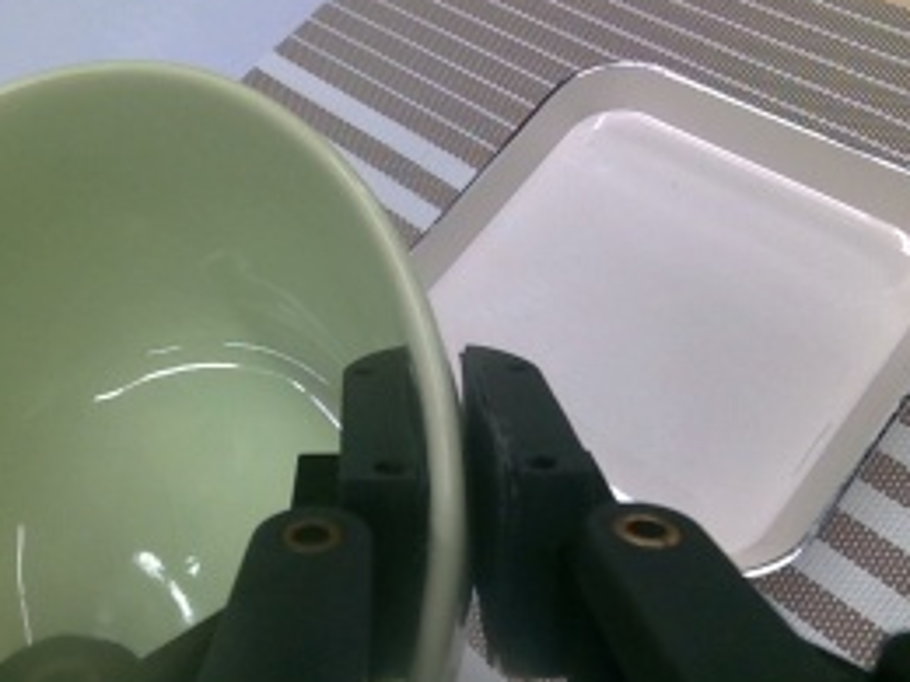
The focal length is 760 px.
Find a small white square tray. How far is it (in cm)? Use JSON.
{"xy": [729, 274], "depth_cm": 25.7}
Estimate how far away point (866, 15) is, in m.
0.291
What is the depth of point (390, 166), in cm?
31.1
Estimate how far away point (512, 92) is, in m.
0.313
